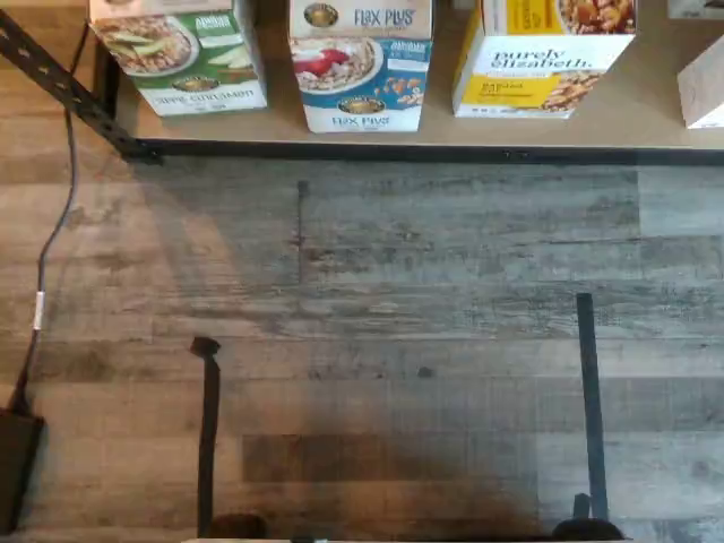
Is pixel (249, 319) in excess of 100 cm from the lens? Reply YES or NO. NO
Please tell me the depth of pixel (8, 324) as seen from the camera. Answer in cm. 84.9 cm
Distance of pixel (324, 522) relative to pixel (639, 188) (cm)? 56.3 cm
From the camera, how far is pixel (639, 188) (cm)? 85.9 cm
